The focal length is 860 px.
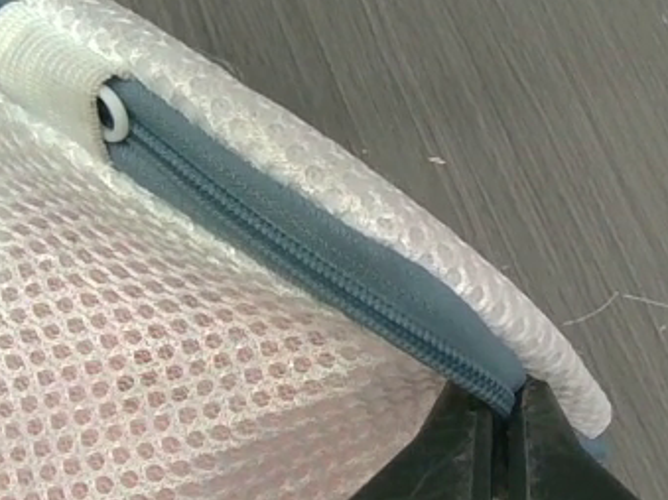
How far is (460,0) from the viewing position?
0.361 meters

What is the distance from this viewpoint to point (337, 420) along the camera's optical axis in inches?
5.38

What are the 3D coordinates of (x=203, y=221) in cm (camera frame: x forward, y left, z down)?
(12.7, 1.7, -0.4)

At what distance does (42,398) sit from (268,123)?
0.059 meters

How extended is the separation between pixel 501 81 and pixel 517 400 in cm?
25.0

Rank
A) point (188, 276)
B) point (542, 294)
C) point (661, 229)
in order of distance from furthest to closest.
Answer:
1. point (661, 229)
2. point (542, 294)
3. point (188, 276)

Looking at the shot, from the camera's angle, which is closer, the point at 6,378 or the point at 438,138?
the point at 6,378

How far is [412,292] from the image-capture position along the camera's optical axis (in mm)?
117

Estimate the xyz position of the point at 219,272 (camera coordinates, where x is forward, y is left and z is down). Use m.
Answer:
(0.136, 0.016, 0.004)

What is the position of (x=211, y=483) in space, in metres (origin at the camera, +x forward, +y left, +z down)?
(0.140, 0.019, 0.037)

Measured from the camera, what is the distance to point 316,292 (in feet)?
0.391

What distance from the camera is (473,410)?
120 millimetres

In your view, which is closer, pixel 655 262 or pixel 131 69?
pixel 131 69

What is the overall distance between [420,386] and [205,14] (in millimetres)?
233

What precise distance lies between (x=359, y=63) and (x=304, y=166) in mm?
227

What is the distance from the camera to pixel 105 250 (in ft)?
0.467

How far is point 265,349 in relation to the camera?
0.137m

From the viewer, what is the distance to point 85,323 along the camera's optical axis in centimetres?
14.4

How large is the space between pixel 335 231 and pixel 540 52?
0.271 metres

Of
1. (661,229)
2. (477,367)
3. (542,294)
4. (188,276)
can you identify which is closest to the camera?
(477,367)

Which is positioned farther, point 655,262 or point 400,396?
point 655,262

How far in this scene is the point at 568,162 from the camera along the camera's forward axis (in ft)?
1.125
